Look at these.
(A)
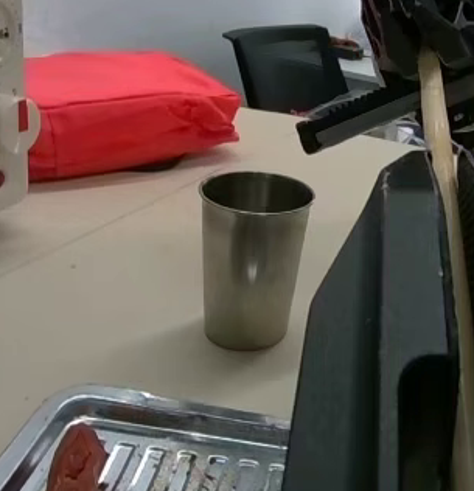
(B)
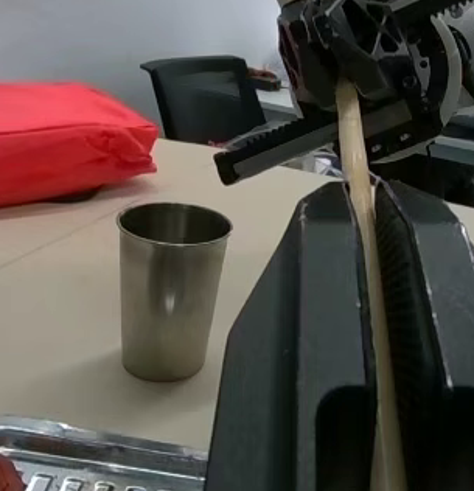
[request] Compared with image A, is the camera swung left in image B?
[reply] no
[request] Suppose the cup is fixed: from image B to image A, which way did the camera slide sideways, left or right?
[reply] left
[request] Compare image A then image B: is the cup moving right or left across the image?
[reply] left
